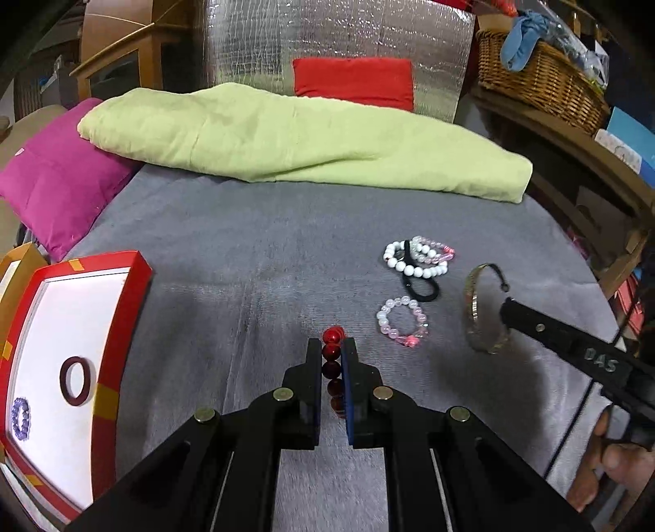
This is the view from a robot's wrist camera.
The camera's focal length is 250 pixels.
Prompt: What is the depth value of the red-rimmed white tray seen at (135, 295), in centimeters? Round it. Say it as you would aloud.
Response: eighteen centimetres

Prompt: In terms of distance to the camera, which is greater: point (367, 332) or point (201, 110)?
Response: point (201, 110)

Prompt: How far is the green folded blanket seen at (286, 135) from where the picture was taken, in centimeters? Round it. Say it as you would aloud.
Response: thirty-four centimetres

